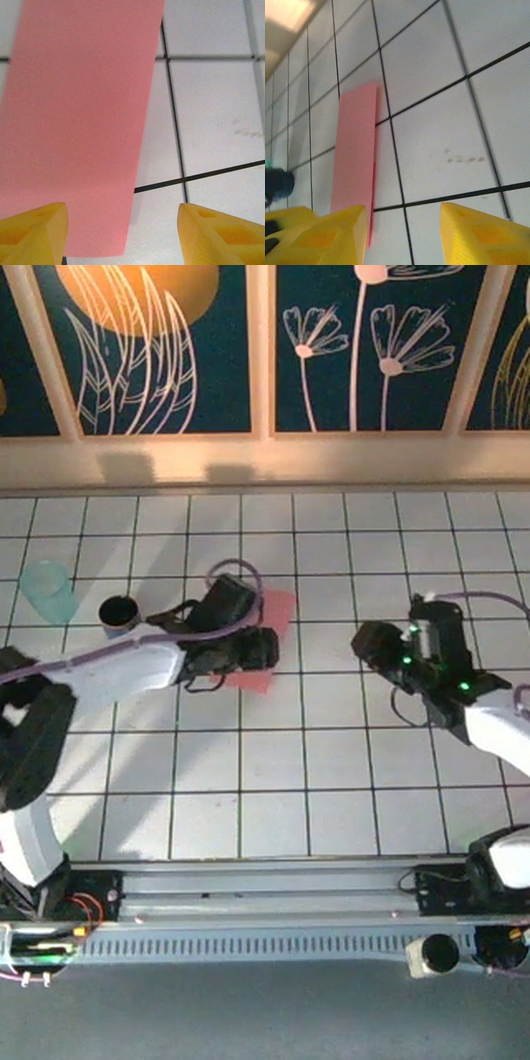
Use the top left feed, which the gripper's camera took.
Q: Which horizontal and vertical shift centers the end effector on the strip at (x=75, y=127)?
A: Left: 3.2 cm, up: 0.8 cm
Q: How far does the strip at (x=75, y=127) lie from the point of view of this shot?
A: 15.3 cm
